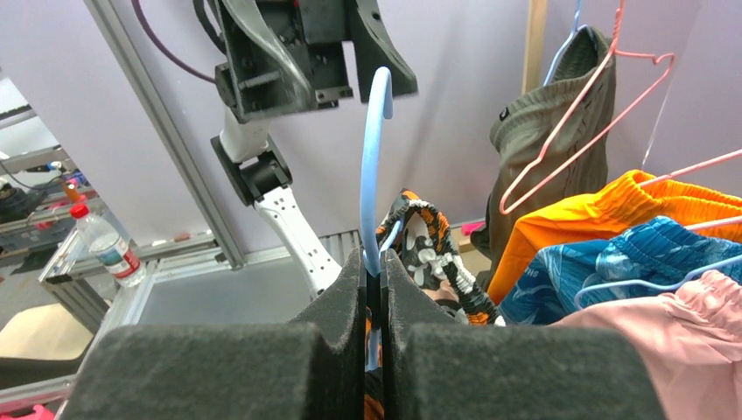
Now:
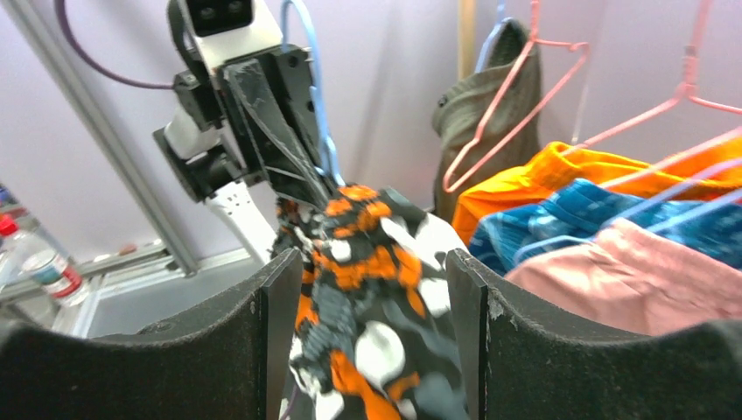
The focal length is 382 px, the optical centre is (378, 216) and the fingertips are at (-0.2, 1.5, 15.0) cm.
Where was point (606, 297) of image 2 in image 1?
[686, 358]
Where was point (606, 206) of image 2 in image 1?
[692, 250]
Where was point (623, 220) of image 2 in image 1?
[716, 273]
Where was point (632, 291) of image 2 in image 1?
[719, 356]
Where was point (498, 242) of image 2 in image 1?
[556, 277]
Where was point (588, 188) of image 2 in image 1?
[671, 228]
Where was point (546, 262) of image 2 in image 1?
[614, 310]
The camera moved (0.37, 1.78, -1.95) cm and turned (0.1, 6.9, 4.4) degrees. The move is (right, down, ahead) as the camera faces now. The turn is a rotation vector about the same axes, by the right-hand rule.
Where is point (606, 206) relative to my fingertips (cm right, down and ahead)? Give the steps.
Match in image 1: (692, 250)
Lens distortion: small
Without the rotation = (692, 250) rotated by (-0.1, -6.9, -4.4) degrees = (623, 227)
Parallax in y = 227 − 206 = 21 px
Pixels from centre = 227 − 216 = 11 px
Depth = (focal length × move down − pixels from centre × move ahead) / parallax = (382 × 1.78 − 11 × (-1.95)) / 21 = (679.96 − (-21.45)) / 21 = 701.41 / 21 = 33.4 cm
Right of the camera ≈ 20.3 cm
Down from the camera ≈ -0.8 cm
From the fingertips = (right, down, depth) − fingertips = (20.3, -0.8, 33.4) − (-0.2, 1.5, 15.0) = (20.5, -2.3, 18.4) cm
Would the fingertips close on that exact spot? no
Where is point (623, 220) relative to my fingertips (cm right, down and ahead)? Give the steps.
Match in image 1: (716, 273)
Lens distortion: small
Without the rotation = (716, 273) rotated by (-0.1, -6.9, -4.4) degrees = (645, 246)
Parallax in y = 246 − 220 = 26 px
Pixels from centre = 246 − 216 = 30 px
Depth = (focal length × move down − pixels from centre × move ahead) / parallax = (382 × 1.78 − 30 × (-1.95)) / 26 = (679.96 − (-58.5)) / 26 = 738.46 / 26 = 28.4 cm
Right of the camera ≈ 18.5 cm
Down from the camera ≈ 0.3 cm
From the fingertips = (right, down, depth) − fingertips = (18.5, 0.3, 28.4) − (-0.2, 1.5, 15.0) = (18.7, -1.2, 13.4) cm
Would the fingertips close on that exact spot? no
